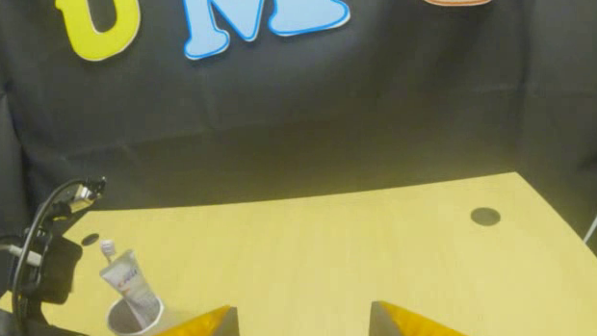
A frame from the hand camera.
Q: For this image, determine the depth of point [363, 271]. Reply in plain English.
A: Depth: 42.8 cm.
Q: What depth does the camera see point [193, 143] at? Reply in plain English.
A: The depth is 68.8 cm.
Q: In this picture, how far from the camera is point [491, 225]? Reply in plain English.
A: Its depth is about 44.8 cm.
Q: What's the distance to point [405, 135] from the camera position? Reply in plain English.
A: Somewhere near 57.6 cm.
Q: Compare the depth of point [519, 287] and point [371, 26]; which is closer to the camera? Reply in plain English.
A: Should be point [519, 287].
Q: What's the distance to point [352, 230] from the camera position? Reply in plain English.
A: Close to 52.7 cm.
Q: How far does point [491, 225] sit from point [193, 143]? Reply in plain English.
A: Around 64.7 cm.
